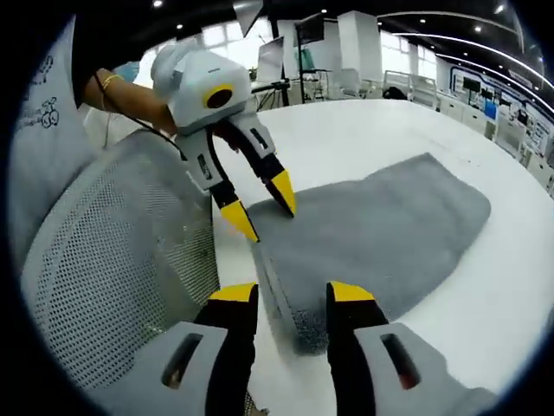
Depth to the surface at (x=285, y=244), please.
[A] 193 mm
[B] 100 mm
[C] 375 mm
[D] 51 mm
Answer:
A
Distance, the surface at (x=374, y=114) to the surface at (x=363, y=256)?
[A] 608 mm
[B] 412 mm
[C] 189 mm
[D] 279 mm
Answer:
A
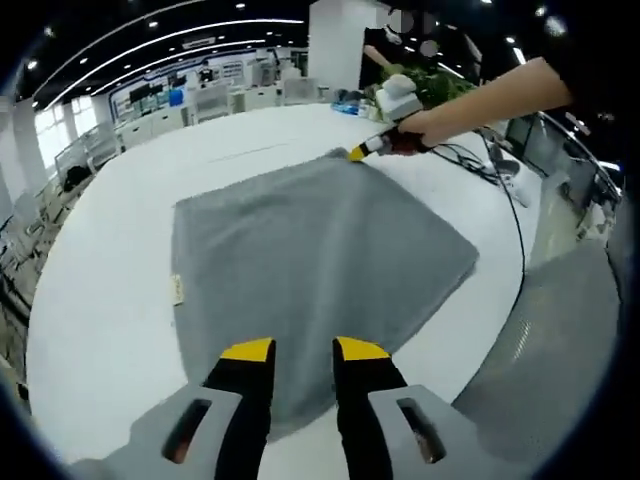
Depth to the surface at (x=190, y=198), please.
[A] 683 mm
[B] 322 mm
Answer:
B
Distance, the surface at (x=409, y=235) to the surface at (x=169, y=160)?
[A] 619 mm
[B] 1017 mm
Answer:
A
